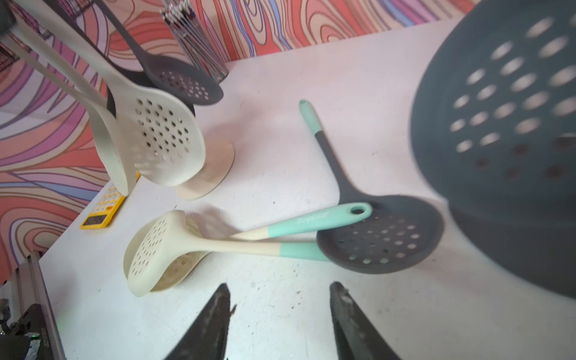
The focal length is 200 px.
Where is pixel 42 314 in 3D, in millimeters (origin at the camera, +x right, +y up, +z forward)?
(-411, -220, 350)

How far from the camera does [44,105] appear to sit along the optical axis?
0.478 m

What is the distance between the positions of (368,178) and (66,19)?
0.359m

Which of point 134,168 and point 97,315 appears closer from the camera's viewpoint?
point 134,168

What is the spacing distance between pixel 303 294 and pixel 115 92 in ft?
0.975

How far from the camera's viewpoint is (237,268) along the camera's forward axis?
10.20 inches

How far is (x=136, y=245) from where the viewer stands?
0.935 feet

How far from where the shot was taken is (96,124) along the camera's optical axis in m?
0.256

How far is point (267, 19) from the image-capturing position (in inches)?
21.93

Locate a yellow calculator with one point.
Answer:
[99, 209]

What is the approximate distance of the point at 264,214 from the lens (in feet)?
0.944

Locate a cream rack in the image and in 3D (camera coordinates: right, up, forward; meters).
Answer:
[212, 168], at (-0.127, 0.019, 0.389)

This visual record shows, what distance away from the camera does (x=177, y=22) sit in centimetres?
49.9

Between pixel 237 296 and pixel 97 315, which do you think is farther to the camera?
pixel 97 315

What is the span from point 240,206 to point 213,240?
8.0cm

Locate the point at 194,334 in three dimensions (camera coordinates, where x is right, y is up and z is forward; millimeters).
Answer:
(-27, -47, 65)

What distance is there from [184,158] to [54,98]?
49.9cm

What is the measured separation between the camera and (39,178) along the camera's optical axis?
492 millimetres

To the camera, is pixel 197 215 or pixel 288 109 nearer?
pixel 197 215
